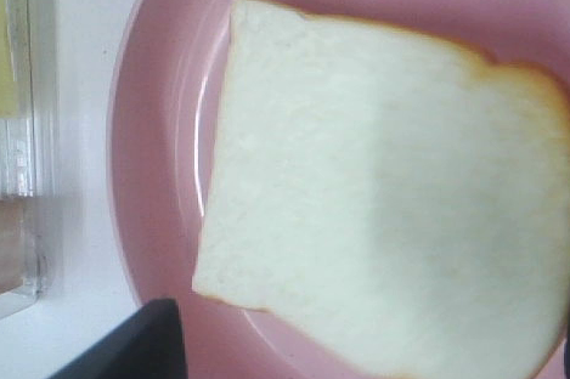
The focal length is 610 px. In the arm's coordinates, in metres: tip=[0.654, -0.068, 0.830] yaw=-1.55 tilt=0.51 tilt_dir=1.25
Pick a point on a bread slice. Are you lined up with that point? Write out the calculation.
Bread slice: pixel (396, 201)
Going straight down, the gripper lands at: (459, 248)
Offset right in the image ≈ -0.020 m
Offset up in the image ≈ 0.011 m
Image right, in the arm's axes = (cos(yaw), sin(yaw)) = (cos(-1.55), sin(-1.55)) = (0.021, -1.000)
Image up, in the arm's axes = (-sin(yaw), cos(yaw)) = (1.000, 0.021)
Move = offset right × image right + offset up × image up = -0.020 × (0.021, -1.000) + 0.011 × (1.000, 0.021) = (0.011, 0.020) m
New position = tip + move = (0.654, -0.068) + (0.011, 0.020) = (0.665, -0.048) m
Distance to move = √(0.011² + 0.020²) = 0.023 m
Lined up (within 0.02 m)? 0.023 ≥ 0.02, so no
